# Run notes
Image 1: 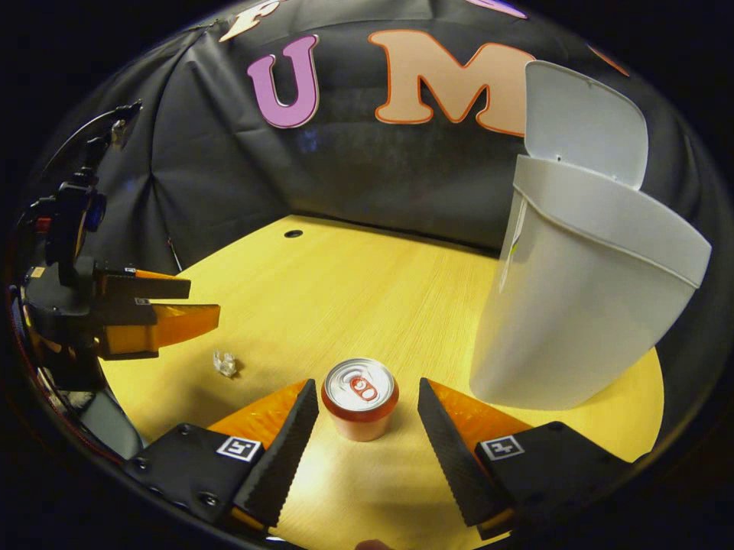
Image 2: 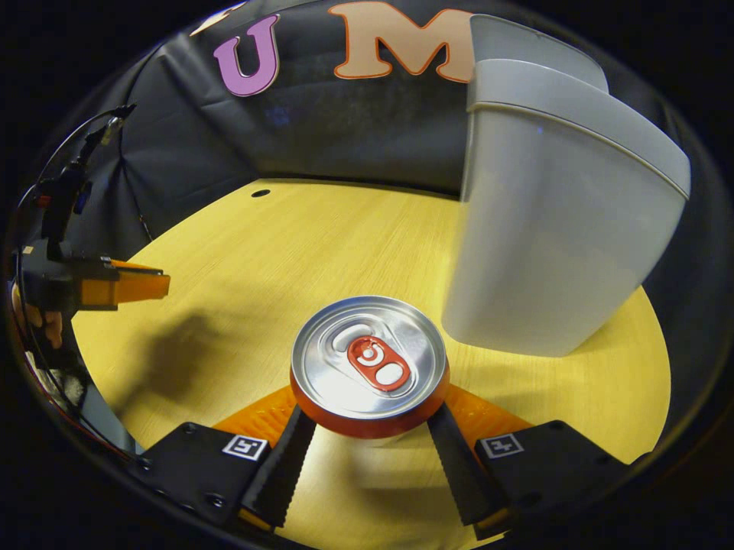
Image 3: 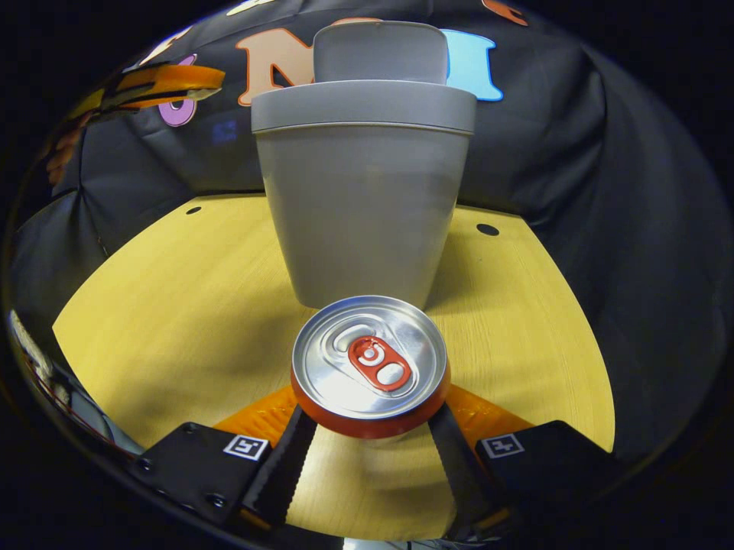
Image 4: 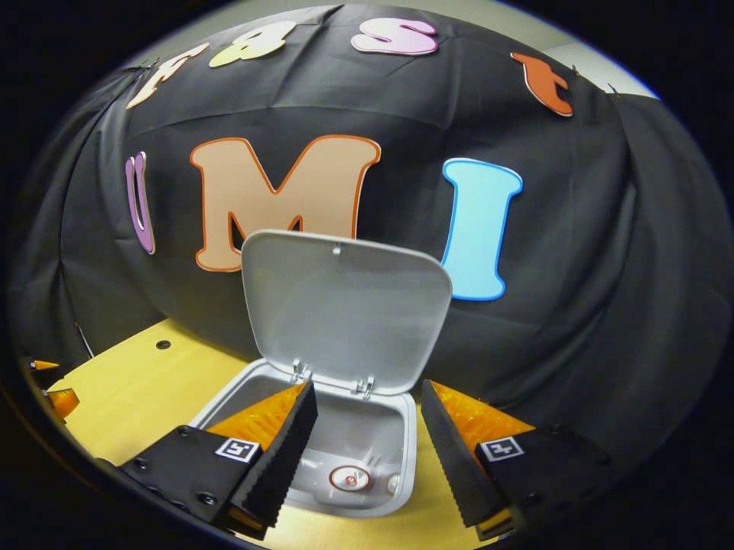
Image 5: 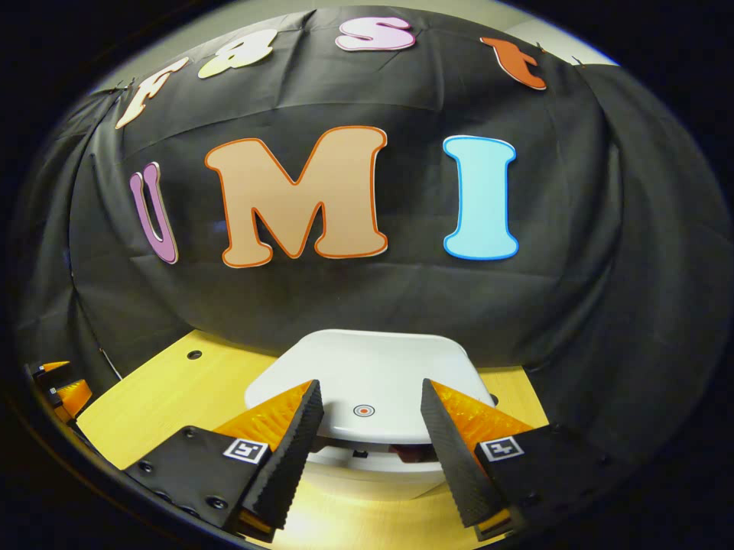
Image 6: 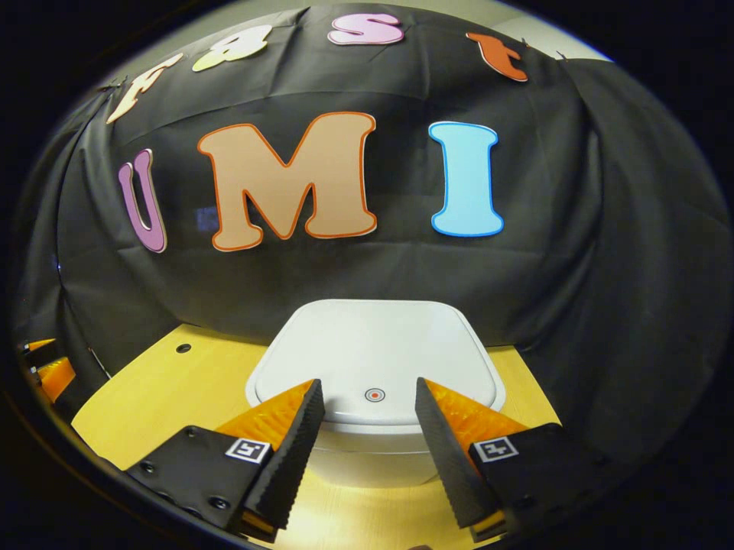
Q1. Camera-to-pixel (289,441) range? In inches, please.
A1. 2.9

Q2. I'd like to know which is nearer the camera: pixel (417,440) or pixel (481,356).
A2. pixel (417,440)

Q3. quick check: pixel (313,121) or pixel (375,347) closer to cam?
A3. pixel (375,347)

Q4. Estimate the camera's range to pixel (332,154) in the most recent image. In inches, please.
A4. 16.2

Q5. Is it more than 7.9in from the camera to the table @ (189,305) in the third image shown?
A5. Yes.

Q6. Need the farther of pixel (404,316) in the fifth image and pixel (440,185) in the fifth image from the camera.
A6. pixel (404,316) in the fifth image

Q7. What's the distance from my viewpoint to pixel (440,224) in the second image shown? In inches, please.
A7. 17.6

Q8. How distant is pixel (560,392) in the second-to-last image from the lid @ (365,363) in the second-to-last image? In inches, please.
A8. 31.2

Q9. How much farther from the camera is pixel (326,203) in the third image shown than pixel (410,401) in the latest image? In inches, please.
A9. 2.4

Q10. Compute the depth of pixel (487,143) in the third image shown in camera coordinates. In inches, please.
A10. 17.3

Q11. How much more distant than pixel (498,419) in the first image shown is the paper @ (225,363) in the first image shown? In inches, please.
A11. 7.7

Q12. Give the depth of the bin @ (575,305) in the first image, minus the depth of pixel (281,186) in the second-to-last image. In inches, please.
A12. -11.4

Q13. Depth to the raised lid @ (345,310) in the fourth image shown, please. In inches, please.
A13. 9.0

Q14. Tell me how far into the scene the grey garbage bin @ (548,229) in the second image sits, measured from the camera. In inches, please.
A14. 5.1

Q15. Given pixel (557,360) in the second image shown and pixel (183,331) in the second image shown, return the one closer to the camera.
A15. pixel (557,360) in the second image shown

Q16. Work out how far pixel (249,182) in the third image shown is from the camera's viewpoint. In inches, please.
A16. 23.9

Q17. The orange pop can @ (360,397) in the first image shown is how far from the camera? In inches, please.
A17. 6.3

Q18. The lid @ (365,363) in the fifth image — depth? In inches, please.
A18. 9.1

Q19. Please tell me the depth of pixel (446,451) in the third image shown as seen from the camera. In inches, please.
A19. 3.0

